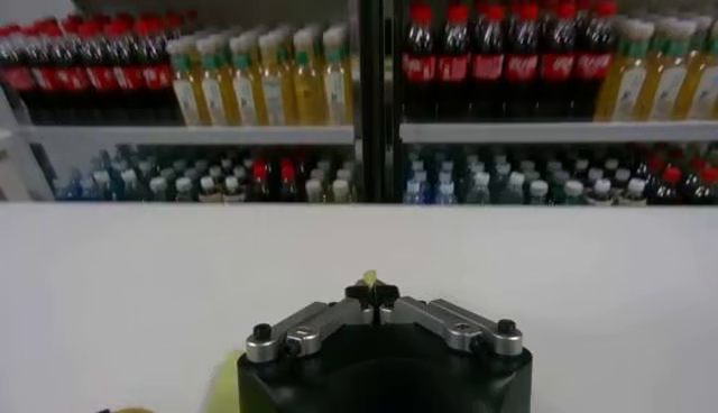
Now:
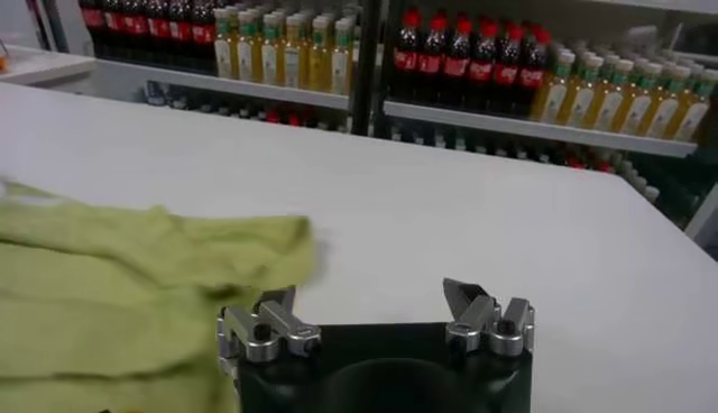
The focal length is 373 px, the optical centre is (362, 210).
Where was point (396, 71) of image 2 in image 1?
[410, 85]
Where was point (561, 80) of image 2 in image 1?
[636, 61]
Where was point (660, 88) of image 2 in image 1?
out of view
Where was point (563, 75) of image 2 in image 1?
[639, 55]
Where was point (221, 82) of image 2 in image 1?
[190, 133]
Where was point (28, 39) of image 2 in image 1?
out of view
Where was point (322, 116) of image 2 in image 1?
[322, 152]
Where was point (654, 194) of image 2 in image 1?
out of view
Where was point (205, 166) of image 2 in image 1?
[104, 346]
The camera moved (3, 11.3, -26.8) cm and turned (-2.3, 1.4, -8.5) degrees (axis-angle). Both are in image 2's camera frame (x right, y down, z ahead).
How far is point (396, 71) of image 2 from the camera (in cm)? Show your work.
Same point in image 1: (410, 85)
Lens distortion: small
With the camera's turn undone = (410, 85) rotated by (2.3, -1.4, 8.5) degrees = (421, 77)
Disparity in x = 421 − 396 = 25 px
Pixels from centre = 421 − 362 = 59 px
Depth = (focal length × move right − pixels from centre × move ahead) / disparity = (373 × 3 − 59 × (-26.8)) / 25 = (1119 − (-1581.2)) / 25 = 2700.2 / 25 = 108.0 cm
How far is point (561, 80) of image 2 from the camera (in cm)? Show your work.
Same point in image 1: (636, 61)
Lens distortion: small
With the camera's turn undone = (636, 61) rotated by (2.3, -1.4, 8.5) degrees = (646, 88)
Disparity in x = 646 − 561 = 85 px
Pixels from centre = 646 − 362 = 284 px
Depth = (focal length × move right − pixels from centre × move ahead) / disparity = (373 × 3 − 284 × (-26.8)) / 85 = (1119 − (-7611.2)) / 85 = 8730.2 / 85 = 102.7 cm
